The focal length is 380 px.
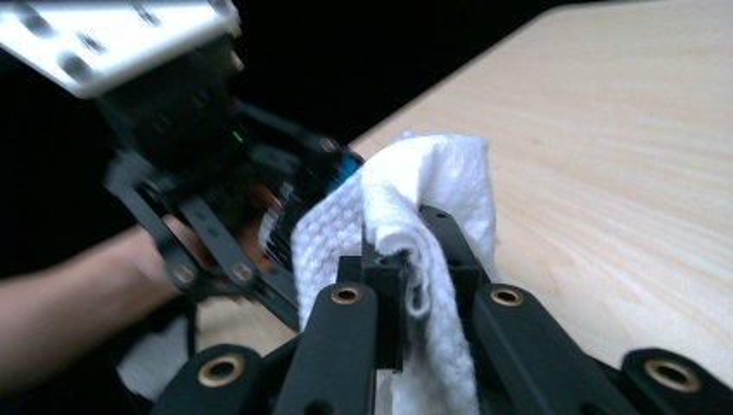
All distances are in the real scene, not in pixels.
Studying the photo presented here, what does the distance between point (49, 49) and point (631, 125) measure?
0.34 meters

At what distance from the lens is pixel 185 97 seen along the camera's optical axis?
0.14 meters

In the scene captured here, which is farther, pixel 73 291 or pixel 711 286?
pixel 73 291

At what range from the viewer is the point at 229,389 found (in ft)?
0.17

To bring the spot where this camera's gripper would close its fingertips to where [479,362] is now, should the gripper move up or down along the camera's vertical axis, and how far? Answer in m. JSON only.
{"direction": "down", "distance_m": 0.022}

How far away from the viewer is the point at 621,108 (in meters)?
0.30

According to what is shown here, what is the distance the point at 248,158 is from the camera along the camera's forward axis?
0.17m

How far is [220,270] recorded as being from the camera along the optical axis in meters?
0.15

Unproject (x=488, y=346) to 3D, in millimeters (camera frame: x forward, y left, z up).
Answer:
(62, -20, -23)

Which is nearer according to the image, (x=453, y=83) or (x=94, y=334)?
(x=94, y=334)

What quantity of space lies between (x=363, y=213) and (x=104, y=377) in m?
0.41

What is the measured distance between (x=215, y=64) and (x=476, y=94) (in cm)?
37.0

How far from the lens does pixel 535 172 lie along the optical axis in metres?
0.29

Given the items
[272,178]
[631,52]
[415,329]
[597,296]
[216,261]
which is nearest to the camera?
[415,329]

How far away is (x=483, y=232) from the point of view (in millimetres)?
118

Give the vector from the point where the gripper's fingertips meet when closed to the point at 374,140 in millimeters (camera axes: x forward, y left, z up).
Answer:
(370, -2, 92)

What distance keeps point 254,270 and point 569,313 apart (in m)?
0.16

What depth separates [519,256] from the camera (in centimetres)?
24.0

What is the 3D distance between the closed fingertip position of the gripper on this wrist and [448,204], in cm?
1.8

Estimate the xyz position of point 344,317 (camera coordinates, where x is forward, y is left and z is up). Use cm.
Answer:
(6.3, 0.4, -1.8)

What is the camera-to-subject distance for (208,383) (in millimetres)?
51

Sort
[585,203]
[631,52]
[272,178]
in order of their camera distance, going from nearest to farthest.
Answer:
[272,178], [585,203], [631,52]

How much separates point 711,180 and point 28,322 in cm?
43.7

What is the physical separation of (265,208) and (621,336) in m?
0.19

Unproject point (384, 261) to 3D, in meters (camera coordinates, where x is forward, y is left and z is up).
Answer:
(0.077, -0.004, -0.011)

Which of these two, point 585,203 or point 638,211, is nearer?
point 638,211

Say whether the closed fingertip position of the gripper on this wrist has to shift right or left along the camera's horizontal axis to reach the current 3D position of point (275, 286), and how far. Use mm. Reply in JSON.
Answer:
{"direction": "left", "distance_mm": 42}
